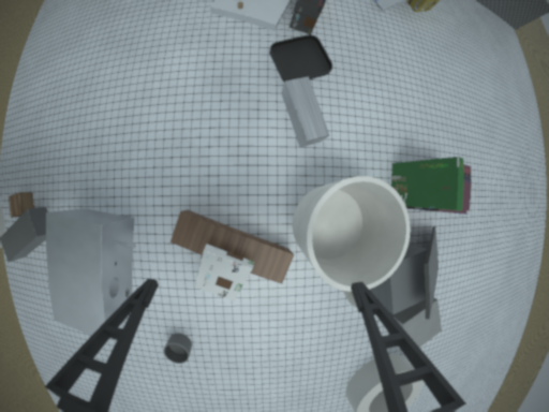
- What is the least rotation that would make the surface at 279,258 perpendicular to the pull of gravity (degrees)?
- 0°
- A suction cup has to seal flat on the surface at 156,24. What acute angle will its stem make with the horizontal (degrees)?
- 90°
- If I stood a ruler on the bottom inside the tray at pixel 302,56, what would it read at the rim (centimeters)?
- 0.8cm
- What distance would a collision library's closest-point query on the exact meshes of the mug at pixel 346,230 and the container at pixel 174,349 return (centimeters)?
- 17.8cm
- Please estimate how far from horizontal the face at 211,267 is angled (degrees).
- 38°
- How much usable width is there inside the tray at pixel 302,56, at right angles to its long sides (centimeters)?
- 5.6cm
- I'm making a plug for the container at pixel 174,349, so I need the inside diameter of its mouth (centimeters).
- 2.9cm
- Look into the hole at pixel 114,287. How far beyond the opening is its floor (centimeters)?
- 0.5cm
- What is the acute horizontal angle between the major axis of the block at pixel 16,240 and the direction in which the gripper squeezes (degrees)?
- 27°
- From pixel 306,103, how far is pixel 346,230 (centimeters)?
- 15.1cm
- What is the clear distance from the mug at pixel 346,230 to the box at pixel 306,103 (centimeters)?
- 4.7cm
